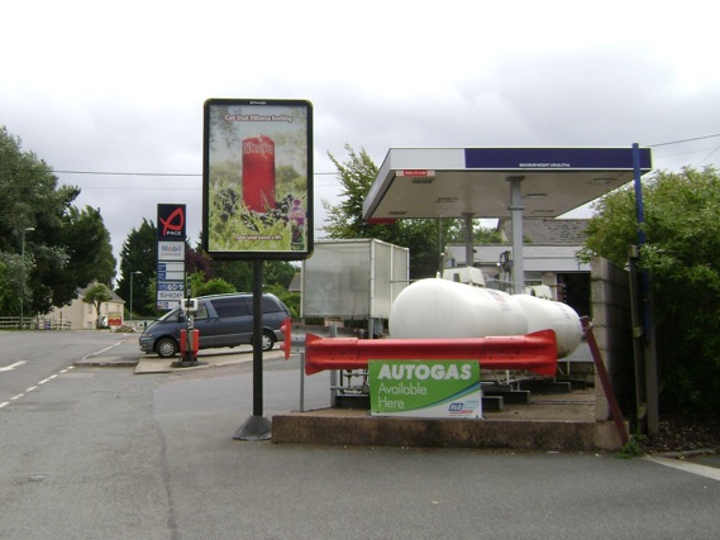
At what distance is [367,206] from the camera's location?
21.1 meters

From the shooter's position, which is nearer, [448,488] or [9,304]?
[448,488]

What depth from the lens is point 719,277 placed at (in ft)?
28.5

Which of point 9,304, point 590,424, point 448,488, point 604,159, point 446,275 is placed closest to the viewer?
point 448,488

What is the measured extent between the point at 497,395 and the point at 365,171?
83.7 ft

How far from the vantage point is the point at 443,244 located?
41202 millimetres

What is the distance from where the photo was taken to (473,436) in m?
8.41

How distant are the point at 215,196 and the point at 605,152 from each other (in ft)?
32.4

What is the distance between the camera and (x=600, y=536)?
17.5 feet

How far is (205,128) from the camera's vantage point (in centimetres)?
951

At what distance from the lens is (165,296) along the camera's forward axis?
2364cm

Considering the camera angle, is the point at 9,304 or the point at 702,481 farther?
the point at 9,304

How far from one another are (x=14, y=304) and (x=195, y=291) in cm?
1853

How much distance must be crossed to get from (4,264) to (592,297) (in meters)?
58.1

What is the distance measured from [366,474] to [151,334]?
1915 cm

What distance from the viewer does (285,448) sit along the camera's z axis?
28.3 feet

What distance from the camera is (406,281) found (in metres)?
12.4

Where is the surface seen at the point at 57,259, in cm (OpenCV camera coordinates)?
(-2572, -86, 6513)

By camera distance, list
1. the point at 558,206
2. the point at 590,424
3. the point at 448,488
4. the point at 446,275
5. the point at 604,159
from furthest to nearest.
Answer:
the point at 558,206
the point at 604,159
the point at 446,275
the point at 590,424
the point at 448,488

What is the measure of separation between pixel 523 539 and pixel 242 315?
21.1 metres

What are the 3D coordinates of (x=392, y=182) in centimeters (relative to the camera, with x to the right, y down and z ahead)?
(73, -194, 1685)

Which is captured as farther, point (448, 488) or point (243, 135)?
point (243, 135)

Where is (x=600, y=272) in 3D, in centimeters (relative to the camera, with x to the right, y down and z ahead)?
(271, 3, 852)
